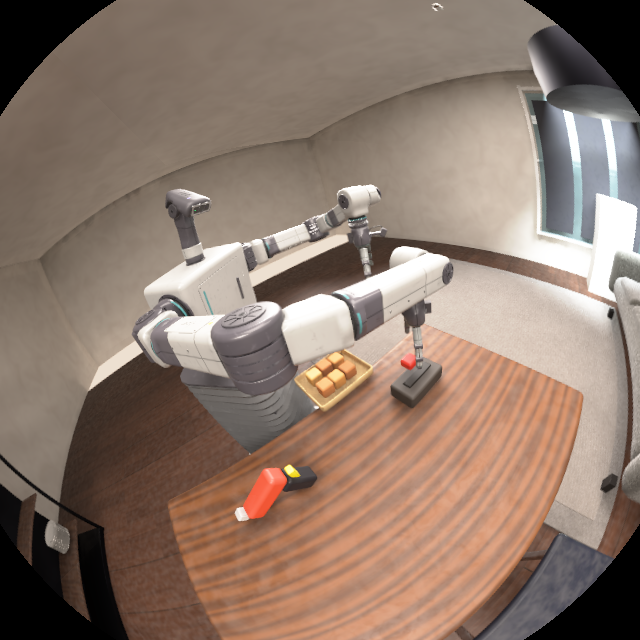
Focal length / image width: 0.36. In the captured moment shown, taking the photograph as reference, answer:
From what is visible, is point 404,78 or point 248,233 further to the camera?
point 248,233

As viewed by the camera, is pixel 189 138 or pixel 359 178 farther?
pixel 359 178

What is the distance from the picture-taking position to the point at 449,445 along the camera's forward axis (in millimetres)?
455

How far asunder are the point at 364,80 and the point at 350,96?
663 mm

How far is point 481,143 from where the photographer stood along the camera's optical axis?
6.806 ft

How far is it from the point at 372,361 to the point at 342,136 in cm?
502.7

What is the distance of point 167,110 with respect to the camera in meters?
1.329

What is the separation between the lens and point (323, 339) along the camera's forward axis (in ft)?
0.949

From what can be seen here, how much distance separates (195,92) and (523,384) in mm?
3308

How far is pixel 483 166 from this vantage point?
2296 millimetres

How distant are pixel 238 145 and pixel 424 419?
18.124 feet

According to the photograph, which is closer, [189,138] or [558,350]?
[558,350]

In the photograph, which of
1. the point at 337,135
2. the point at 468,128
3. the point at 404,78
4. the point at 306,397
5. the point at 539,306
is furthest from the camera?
the point at 337,135

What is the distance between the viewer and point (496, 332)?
1610mm

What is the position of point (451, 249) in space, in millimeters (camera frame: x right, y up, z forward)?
(2298, 1232, 3413)

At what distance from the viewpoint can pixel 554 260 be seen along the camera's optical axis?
2049 mm

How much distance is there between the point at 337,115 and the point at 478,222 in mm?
3514

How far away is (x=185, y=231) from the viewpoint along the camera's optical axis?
1.778ft

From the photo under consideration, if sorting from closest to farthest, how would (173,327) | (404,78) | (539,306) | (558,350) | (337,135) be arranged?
1. (173,327)
2. (558,350)
3. (539,306)
4. (404,78)
5. (337,135)

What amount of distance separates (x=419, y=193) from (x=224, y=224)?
4.132m

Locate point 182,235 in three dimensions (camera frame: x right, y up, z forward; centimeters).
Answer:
(-40.2, 24.7, 55.4)

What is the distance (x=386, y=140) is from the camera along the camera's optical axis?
10.957 ft

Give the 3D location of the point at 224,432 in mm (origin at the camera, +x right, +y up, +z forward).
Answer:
(-769, -906, 1580)
